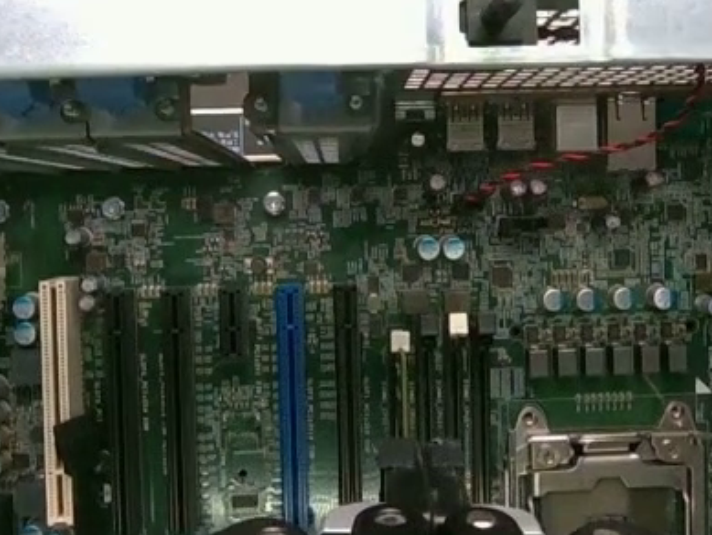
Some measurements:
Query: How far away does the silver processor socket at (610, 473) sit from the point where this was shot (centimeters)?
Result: 26.9 cm.
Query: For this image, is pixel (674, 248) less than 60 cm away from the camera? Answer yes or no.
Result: Yes.
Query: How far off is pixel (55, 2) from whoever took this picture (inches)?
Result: 4.4 in.
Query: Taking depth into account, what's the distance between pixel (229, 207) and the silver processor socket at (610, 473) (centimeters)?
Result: 17.1 cm.
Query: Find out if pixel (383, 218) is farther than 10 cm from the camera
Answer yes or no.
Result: Yes.
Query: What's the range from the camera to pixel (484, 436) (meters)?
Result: 0.271 m.
